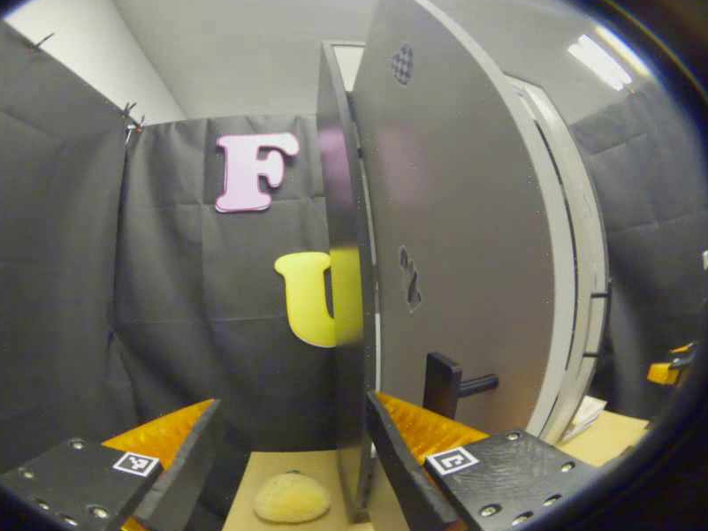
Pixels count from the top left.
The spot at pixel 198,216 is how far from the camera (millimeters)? 737
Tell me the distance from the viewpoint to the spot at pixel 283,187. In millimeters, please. 834
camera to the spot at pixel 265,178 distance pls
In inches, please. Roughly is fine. 33
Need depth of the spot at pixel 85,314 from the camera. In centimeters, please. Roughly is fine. 46
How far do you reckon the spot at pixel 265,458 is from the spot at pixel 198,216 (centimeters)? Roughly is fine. 93
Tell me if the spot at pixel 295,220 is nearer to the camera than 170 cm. Yes
